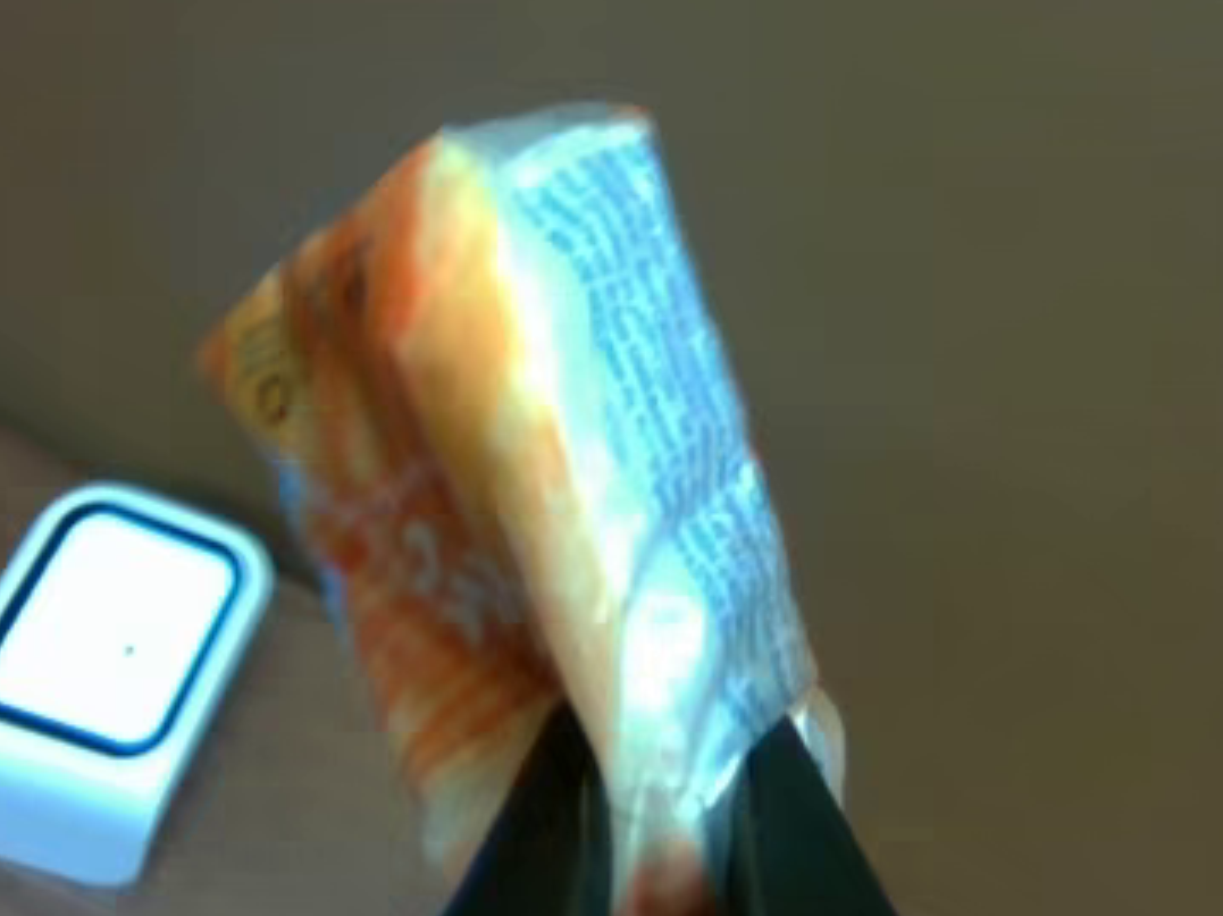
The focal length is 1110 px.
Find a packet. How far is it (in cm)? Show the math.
Location: (468, 369)
Opposite edges: (391, 172), (715, 866)
Size in the image = √((715 − 391)² + (866 − 172)²) = 766 px
Actual size ≈ 5.6 cm
Depth = focal length × actual size / size in the image = 1110 × 5.6 / 766 = 8.1 cm
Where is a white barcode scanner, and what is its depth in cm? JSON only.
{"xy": [59, 723], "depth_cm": 39.9}
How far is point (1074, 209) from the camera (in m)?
0.34
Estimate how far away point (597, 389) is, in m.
0.08
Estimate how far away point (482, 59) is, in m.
0.36
